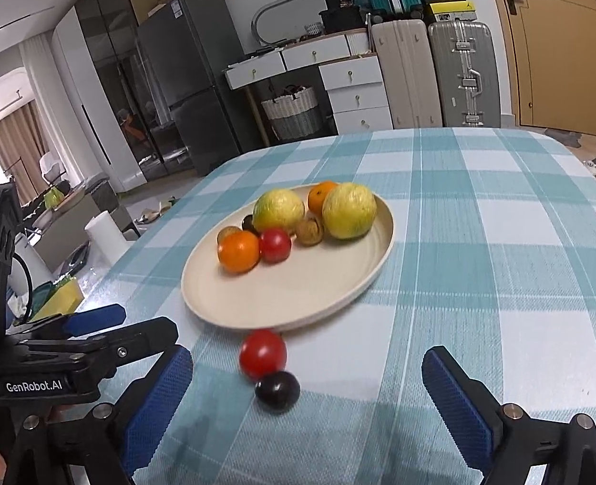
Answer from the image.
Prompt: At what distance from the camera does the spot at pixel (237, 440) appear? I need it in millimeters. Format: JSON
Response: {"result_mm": 143}

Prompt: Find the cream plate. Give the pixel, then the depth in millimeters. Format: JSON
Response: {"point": [308, 293], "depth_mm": 223}

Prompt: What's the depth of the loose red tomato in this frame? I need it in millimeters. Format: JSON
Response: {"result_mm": 161}

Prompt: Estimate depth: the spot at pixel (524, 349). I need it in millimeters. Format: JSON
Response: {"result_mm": 129}

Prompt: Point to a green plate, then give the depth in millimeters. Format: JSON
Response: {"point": null, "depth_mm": null}

